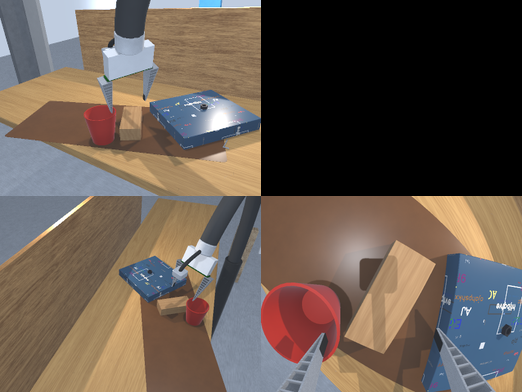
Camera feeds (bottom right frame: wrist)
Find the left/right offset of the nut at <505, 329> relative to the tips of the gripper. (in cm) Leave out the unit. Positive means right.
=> 22.1
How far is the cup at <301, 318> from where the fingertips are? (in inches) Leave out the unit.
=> 5.1
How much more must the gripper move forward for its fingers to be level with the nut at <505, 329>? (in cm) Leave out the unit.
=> 4.2
